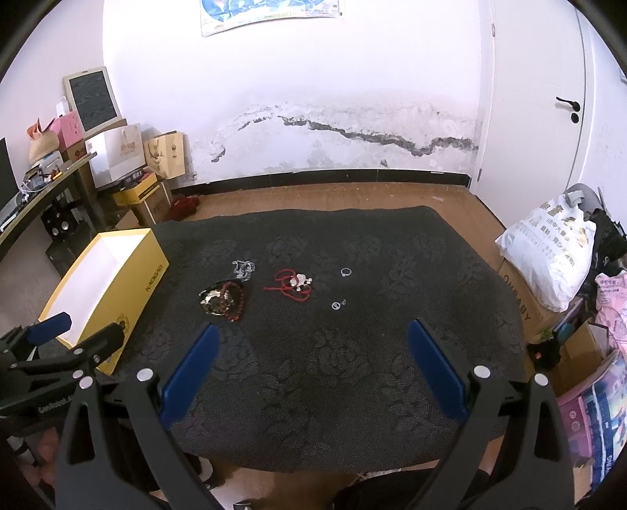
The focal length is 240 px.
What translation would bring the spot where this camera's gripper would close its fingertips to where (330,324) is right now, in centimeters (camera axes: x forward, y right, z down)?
(23.9, 2.2, 7.0)

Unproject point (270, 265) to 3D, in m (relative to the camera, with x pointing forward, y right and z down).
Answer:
(0.476, -0.091, 0.018)

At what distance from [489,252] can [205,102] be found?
204.6 centimetres

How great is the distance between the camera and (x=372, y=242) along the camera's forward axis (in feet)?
1.676

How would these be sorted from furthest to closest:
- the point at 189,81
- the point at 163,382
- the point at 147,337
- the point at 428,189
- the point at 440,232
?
1. the point at 428,189
2. the point at 189,81
3. the point at 440,232
4. the point at 147,337
5. the point at 163,382

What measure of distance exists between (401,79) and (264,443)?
6.011 ft

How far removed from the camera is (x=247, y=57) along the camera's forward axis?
3.621ft

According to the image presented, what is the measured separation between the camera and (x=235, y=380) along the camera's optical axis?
0.300 m

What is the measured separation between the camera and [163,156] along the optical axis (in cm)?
135.6

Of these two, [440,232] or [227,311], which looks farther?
[440,232]

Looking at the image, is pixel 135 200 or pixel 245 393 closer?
pixel 245 393

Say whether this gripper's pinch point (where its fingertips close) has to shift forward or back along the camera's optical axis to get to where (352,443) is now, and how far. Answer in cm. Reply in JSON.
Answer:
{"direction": "forward", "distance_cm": 9.9}

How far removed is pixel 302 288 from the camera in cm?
42.6

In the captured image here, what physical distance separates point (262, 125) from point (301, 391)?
5.320 ft

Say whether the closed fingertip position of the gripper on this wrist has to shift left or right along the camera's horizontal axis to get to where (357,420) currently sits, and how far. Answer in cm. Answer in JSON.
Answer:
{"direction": "right", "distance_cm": 5.1}

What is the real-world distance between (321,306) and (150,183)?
1.509 meters

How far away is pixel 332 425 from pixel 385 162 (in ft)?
5.615

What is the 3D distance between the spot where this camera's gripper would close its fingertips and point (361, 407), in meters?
0.218

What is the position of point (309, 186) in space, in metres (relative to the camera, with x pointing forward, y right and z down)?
(1.718, -0.050, -0.519)

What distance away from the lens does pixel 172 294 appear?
0.425 m

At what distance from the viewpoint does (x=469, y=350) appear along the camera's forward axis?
301mm

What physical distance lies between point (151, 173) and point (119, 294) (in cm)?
133.6

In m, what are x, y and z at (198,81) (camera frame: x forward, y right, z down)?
(1.169, -0.812, -1.207)

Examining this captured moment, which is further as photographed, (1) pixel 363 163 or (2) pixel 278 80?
(1) pixel 363 163

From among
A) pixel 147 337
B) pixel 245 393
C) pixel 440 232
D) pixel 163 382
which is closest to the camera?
pixel 163 382

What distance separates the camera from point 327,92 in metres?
1.298

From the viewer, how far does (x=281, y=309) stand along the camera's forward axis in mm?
395
